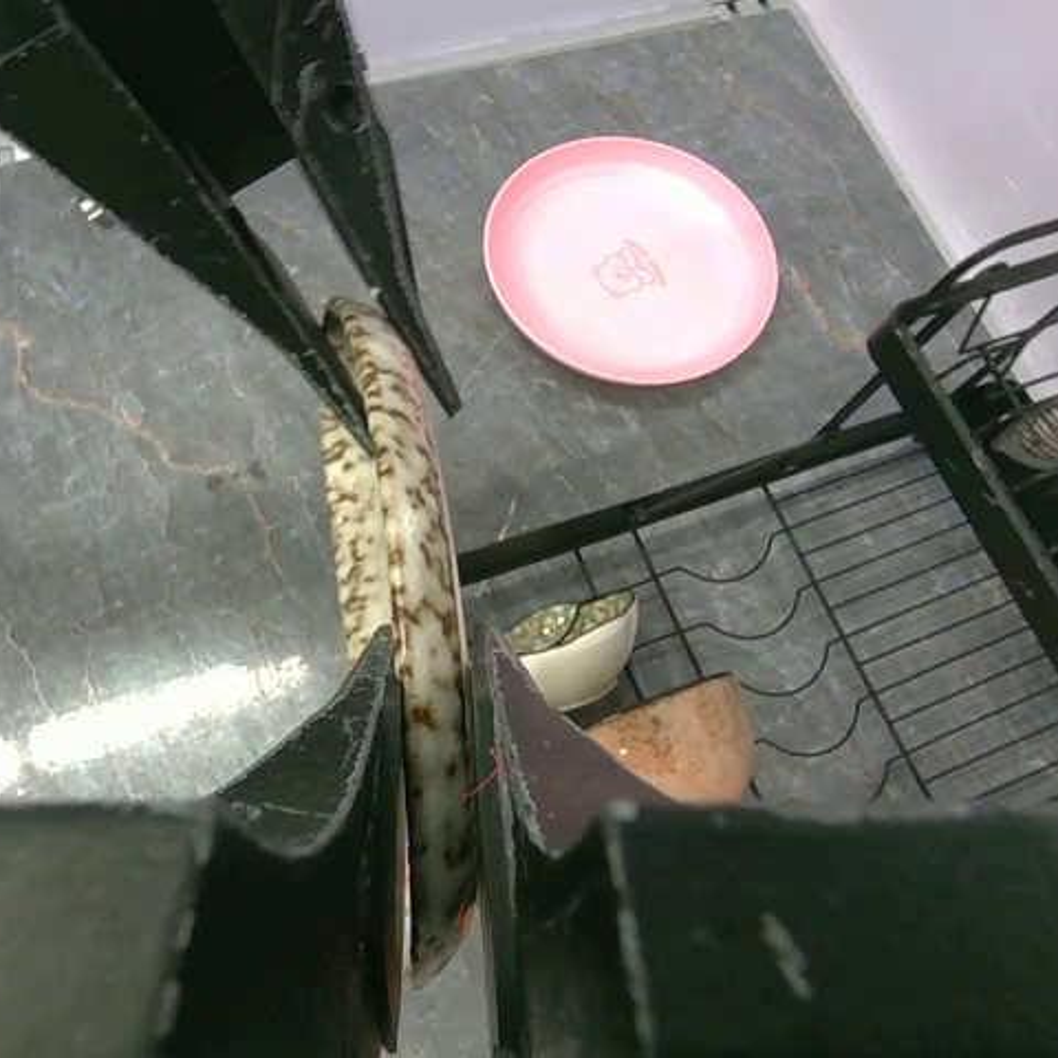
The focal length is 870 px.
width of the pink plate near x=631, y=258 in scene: 20 cm
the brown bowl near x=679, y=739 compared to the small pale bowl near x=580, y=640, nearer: The brown bowl
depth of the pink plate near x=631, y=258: 60 cm
